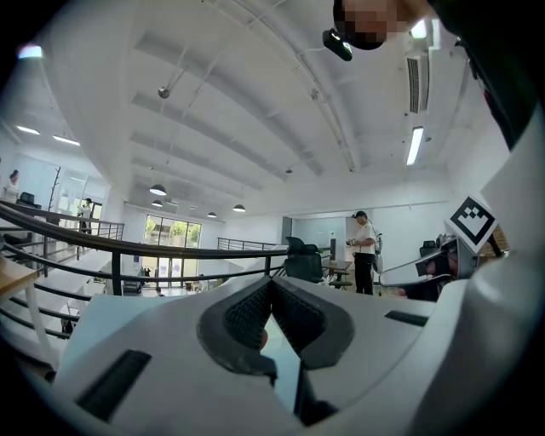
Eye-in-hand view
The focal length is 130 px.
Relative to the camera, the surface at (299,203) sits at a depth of 488.0 cm.
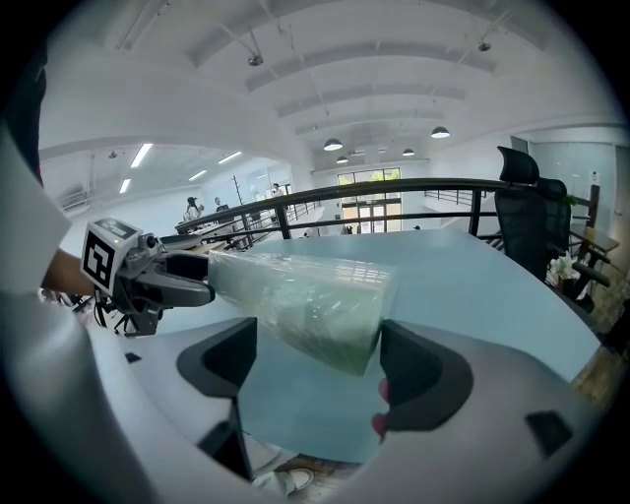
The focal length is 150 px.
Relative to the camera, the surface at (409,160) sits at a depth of 538.4 cm.
